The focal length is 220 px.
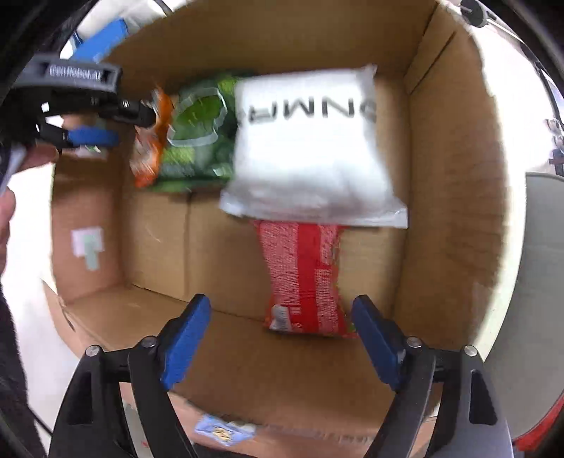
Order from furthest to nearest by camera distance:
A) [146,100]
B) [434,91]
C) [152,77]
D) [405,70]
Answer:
[146,100], [152,77], [405,70], [434,91]

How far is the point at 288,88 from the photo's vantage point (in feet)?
0.380

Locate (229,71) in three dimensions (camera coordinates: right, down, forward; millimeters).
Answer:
(-48, -153, 154)

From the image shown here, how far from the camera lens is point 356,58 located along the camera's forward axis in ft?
0.396

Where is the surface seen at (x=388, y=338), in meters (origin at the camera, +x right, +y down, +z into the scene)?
(0.042, 0.040, 0.072)

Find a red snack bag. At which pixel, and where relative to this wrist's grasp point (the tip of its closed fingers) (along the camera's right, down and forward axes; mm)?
(302,278), offset (13, -9, 15)

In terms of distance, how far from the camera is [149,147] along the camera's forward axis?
16.0 cm

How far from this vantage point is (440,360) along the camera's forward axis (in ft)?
0.185

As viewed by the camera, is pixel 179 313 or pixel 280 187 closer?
pixel 280 187

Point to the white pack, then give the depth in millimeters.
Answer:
[306, 148], 116 millimeters

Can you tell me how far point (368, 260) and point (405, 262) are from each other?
31 mm

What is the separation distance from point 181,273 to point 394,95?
0.857 ft

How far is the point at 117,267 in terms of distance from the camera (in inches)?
8.86

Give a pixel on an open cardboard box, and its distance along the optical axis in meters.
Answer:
[444,197], 0.101 meters

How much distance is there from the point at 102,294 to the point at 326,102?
0.967 feet

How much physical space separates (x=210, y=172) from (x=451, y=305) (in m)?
0.177

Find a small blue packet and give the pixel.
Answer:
(221, 431)

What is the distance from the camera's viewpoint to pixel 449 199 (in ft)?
0.312

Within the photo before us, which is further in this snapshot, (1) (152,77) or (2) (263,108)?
(1) (152,77)

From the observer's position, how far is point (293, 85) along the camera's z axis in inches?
4.54

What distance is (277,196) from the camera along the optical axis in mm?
135
